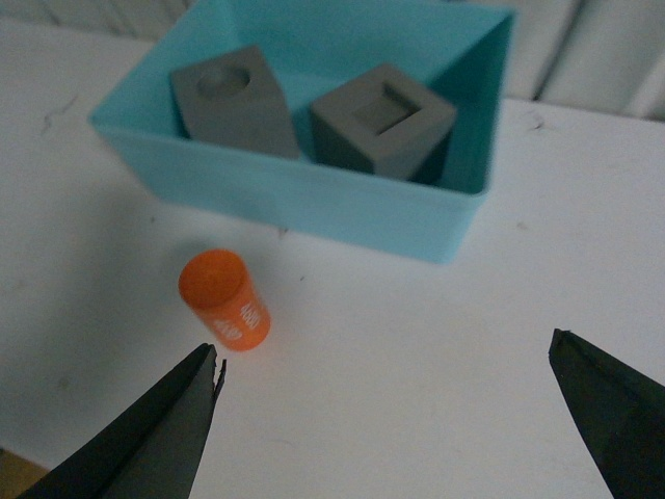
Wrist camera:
What depth would a depth sensor at the camera report for the orange cylinder located at column 223, row 301 in millimetres? No need to be exact.
=> Somewhere near 260 millimetres.
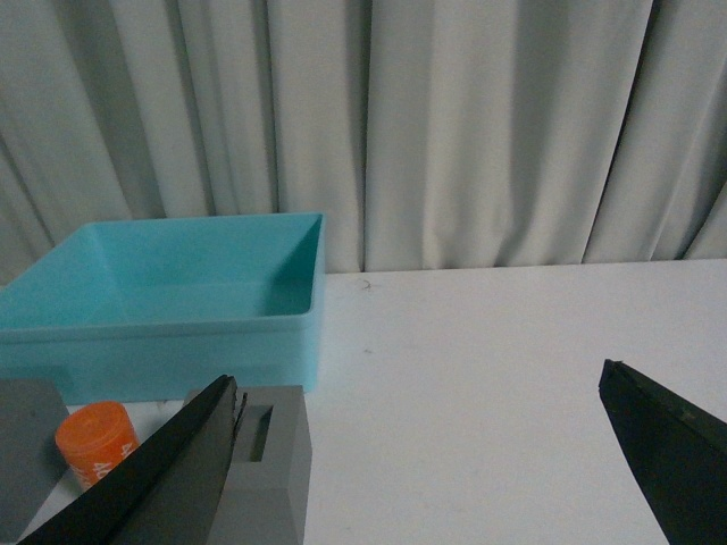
What depth would a depth sensor at the camera report for the cylinder located at column 97, row 441 in millimetres? No need to be exact.
=> Somewhere near 309 millimetres.
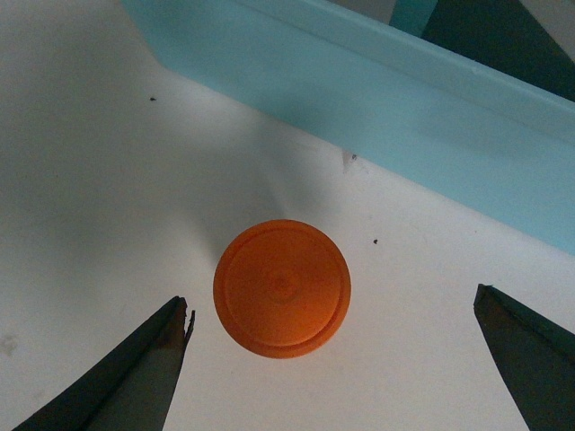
What depth would a depth sensor at the camera report for pixel column 165, row 76 in millimetres? No need to be exact.
=> Somewhere near 233 millimetres.
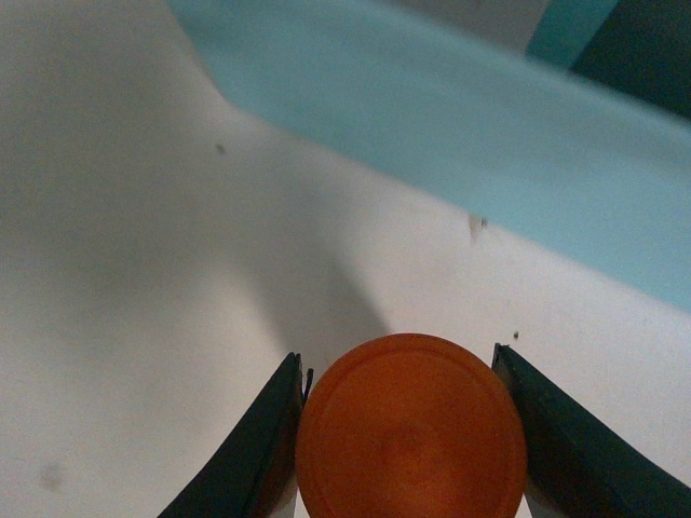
What depth would a depth sensor at the camera report for the orange cylinder located at column 410, row 425 in millimetres? No need to be exact.
=> Somewhere near 77 millimetres.
